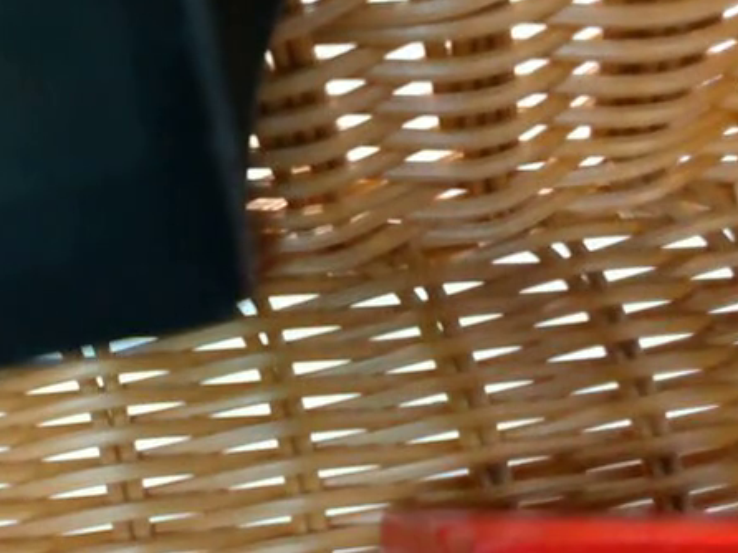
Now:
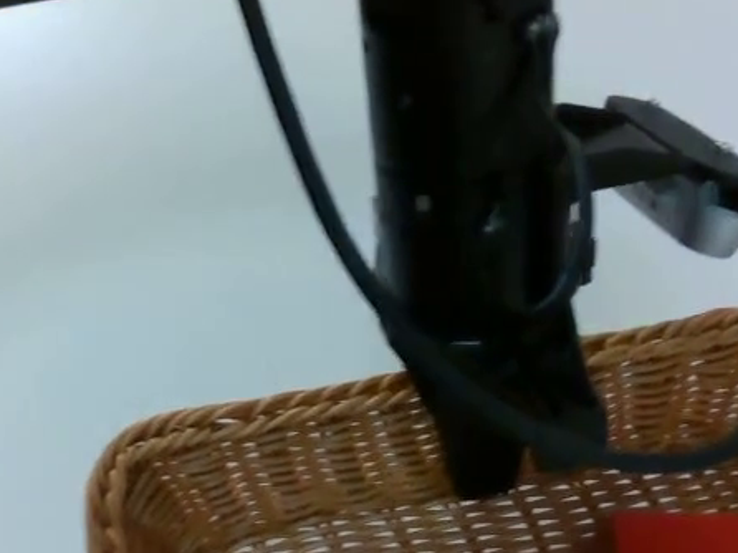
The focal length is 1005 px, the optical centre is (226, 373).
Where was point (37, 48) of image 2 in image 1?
out of view
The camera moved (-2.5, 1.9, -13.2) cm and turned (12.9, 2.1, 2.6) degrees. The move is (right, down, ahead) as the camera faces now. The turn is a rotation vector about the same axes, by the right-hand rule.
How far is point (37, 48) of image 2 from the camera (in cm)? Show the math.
Same point in image 1: out of view, so can't triangulate
Depth by eye ~ 64.6 cm
